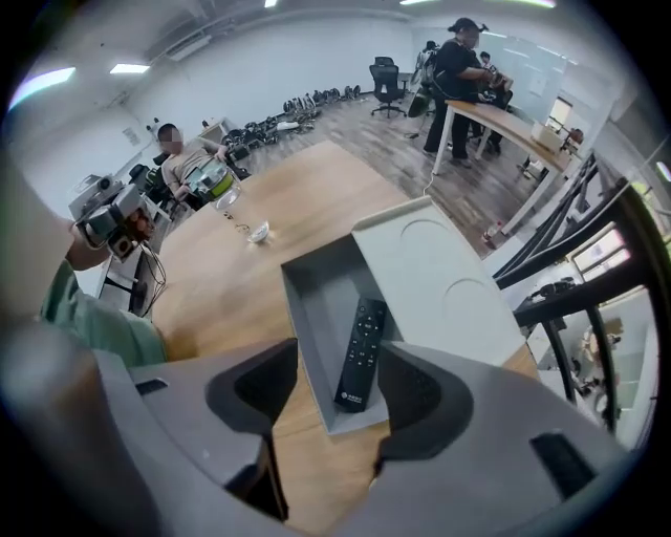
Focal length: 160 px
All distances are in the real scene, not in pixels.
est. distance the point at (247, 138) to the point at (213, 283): 404.5cm
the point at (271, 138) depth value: 236.7cm
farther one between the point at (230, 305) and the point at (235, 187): the point at (230, 305)
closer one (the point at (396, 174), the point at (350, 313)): the point at (350, 313)
